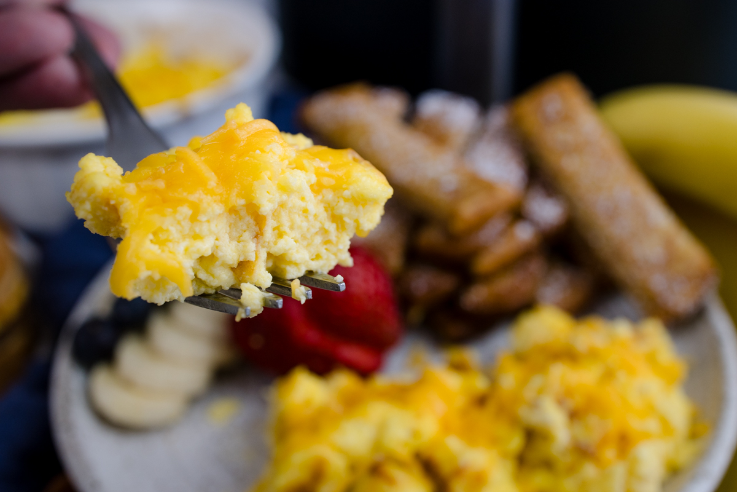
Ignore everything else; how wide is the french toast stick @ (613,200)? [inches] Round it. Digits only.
1
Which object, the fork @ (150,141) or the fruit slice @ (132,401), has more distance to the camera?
fruit slice
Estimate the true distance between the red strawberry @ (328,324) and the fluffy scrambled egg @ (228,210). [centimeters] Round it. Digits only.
9
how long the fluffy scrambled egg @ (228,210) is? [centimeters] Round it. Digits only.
6
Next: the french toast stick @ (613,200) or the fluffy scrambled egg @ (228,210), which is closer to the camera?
fluffy scrambled egg
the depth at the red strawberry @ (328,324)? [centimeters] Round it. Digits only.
22
